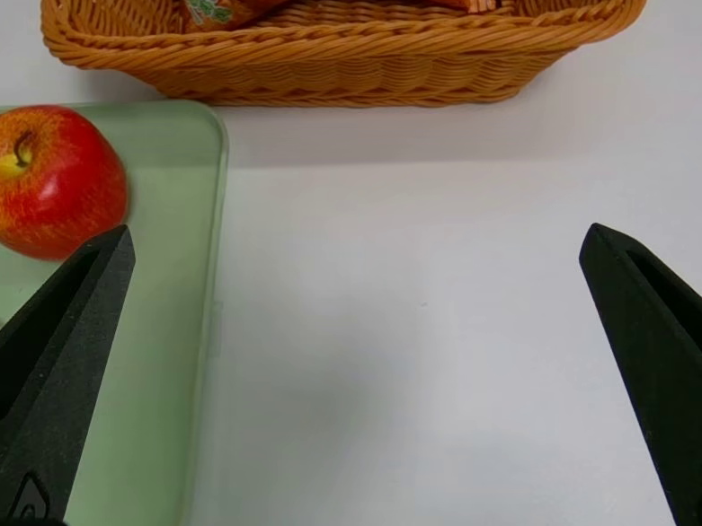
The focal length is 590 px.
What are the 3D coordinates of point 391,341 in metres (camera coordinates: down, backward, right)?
(0.040, -0.300, 0.020)

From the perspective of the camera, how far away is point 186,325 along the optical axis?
0.305 metres

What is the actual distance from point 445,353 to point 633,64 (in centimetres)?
21.7

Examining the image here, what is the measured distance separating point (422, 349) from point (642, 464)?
111mm

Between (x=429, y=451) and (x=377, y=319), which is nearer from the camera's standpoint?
(x=429, y=451)

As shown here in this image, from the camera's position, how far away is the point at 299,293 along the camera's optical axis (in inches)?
12.26

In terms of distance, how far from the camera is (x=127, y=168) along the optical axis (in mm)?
343

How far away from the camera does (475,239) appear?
1.056 ft

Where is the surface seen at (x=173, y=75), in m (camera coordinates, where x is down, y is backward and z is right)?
(-0.103, -0.314, -0.098)

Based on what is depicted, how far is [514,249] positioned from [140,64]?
0.212 m

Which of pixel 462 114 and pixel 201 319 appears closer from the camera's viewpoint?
pixel 201 319

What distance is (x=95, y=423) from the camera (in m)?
0.286

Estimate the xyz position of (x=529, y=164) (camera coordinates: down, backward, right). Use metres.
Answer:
(-0.056, -0.339, 0.100)

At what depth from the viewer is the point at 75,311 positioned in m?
0.089

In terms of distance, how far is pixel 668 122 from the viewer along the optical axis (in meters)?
0.348

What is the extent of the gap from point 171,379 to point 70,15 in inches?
7.62

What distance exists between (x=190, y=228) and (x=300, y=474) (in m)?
0.148

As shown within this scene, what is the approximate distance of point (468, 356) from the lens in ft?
0.970

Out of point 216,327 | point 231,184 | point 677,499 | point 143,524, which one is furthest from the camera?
point 231,184

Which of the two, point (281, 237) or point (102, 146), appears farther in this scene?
point (281, 237)

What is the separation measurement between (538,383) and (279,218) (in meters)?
0.161

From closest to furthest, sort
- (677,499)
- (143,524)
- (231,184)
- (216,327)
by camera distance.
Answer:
(677,499)
(143,524)
(216,327)
(231,184)

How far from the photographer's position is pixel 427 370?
29.4cm
